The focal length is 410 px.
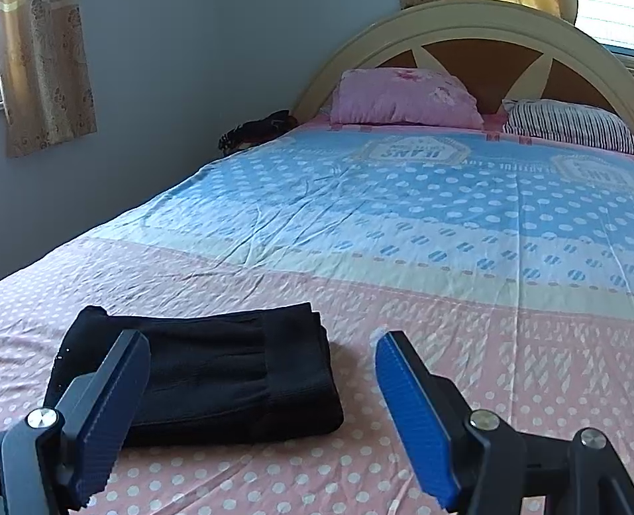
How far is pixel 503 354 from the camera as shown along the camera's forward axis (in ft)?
1.335

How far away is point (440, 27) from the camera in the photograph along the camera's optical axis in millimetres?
1592

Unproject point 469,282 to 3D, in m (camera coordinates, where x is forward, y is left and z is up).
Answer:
(0.536, -0.211, -0.036)

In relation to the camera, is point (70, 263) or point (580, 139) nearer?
point (70, 263)

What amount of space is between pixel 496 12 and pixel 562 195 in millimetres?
1160

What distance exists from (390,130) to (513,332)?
110.0 cm

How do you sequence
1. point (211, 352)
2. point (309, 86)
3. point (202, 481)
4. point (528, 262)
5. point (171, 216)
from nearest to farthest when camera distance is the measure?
point (202, 481), point (211, 352), point (528, 262), point (171, 216), point (309, 86)

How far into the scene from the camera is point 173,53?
1794 mm

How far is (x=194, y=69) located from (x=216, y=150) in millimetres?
500

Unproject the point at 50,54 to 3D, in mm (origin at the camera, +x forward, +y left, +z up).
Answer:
(1056, 908, 700)

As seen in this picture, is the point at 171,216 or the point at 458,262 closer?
the point at 458,262

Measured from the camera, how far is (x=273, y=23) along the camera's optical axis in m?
1.916

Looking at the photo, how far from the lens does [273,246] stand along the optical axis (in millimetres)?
662

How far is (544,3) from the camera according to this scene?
139.2 cm

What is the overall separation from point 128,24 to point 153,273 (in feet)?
5.016

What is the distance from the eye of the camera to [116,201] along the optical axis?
164.2cm

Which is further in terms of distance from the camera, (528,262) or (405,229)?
(405,229)

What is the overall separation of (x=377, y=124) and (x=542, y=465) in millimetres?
1537

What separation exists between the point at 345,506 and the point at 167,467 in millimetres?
149

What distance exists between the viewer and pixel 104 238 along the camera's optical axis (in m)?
0.722

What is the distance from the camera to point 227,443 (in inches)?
12.58

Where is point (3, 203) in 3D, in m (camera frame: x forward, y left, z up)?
(1.141, 1.122, 0.180)

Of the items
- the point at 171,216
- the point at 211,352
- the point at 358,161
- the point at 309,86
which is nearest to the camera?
the point at 211,352
